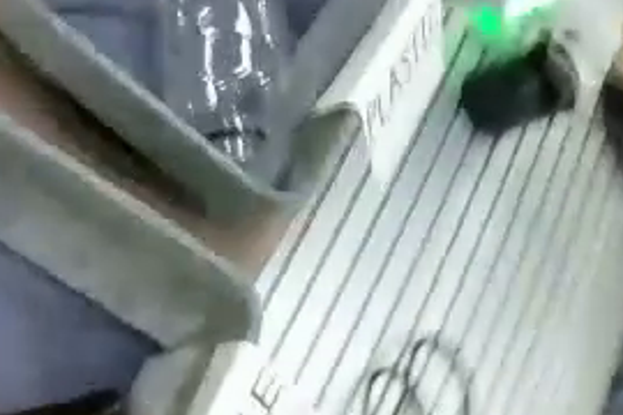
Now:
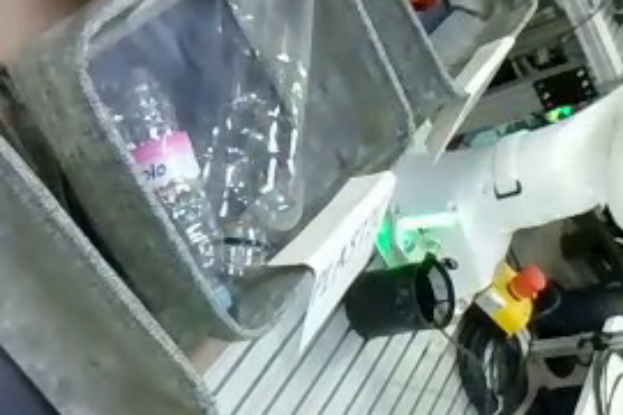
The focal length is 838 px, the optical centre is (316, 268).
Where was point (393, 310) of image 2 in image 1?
[520, 100]
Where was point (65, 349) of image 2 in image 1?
[107, 261]
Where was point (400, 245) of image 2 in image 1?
[512, 28]
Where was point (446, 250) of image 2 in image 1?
[562, 21]
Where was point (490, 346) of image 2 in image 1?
out of view
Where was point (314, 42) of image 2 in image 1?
out of view
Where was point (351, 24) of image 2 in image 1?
out of view
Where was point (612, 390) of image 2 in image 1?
out of view
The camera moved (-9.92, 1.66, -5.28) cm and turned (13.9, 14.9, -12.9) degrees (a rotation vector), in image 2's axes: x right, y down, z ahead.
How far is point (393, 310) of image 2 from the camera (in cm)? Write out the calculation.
Match in image 1: (520, 100)
Lens distortion: too large to triangulate
Depth by eye ≈ 94.3 cm
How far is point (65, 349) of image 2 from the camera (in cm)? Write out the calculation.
Match in image 1: (107, 261)
Lens distortion: too large to triangulate
Depth by eye ≈ 46.8 cm
